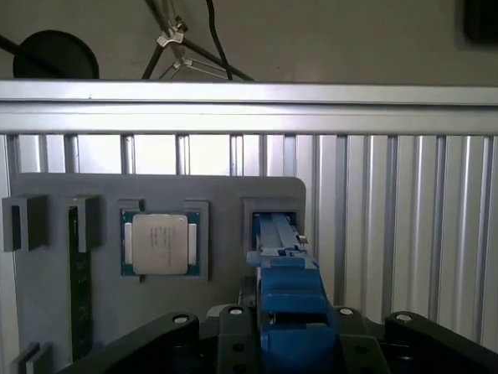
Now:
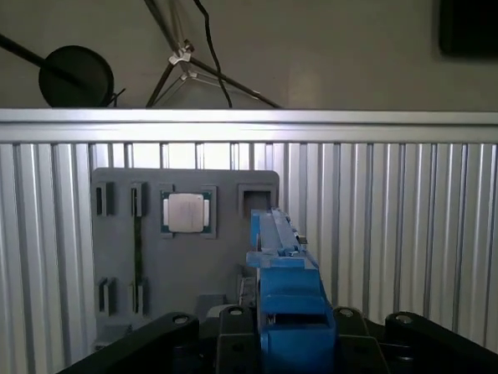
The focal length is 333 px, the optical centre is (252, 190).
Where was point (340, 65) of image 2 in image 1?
[353, 54]
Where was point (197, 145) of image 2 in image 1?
[179, 138]
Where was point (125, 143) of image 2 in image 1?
[68, 135]
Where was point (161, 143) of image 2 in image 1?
[124, 135]
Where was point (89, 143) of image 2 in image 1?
[11, 135]
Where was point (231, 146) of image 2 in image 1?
[231, 139]
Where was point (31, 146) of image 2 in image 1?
out of view
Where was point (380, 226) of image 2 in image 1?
[452, 260]
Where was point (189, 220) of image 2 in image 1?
[166, 257]
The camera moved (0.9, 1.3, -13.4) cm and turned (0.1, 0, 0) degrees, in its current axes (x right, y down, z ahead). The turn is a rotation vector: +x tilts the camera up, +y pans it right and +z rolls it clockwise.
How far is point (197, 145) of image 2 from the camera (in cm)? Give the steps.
In image 1: (179, 138)
Lens distortion: small
Without the rotation = (179, 138) rotated by (-0.1, 0, 0) degrees = (179, 139)
Disparity in x = 179 - 197 = -18 px
Pixels from centre = 179 - 252 = -73 px
Depth = (focal length × move right - pixels from centre × move ahead) / disparity = (333 × 0.9 - (-73) × (-13.4)) / (-18) = (299.7 - 978.2) / (-18) = -678.5 / (-18) = 37.7 cm
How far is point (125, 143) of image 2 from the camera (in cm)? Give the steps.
In image 1: (68, 135)
Lens distortion: small
Without the rotation = (68, 135) rotated by (-0.1, 0, 0) degrees = (68, 136)
Disparity in x = 68 - 125 = -57 px
Pixels from centre = 68 - 252 = -184 px
Depth = (focal length × move right - pixels from centre × move ahead) / disparity = (333 × 0.9 - (-184) × (-13.4)) / (-57) = (299.7 - 2465.6) / (-57) = -2165.9 / (-57) = 38.0 cm
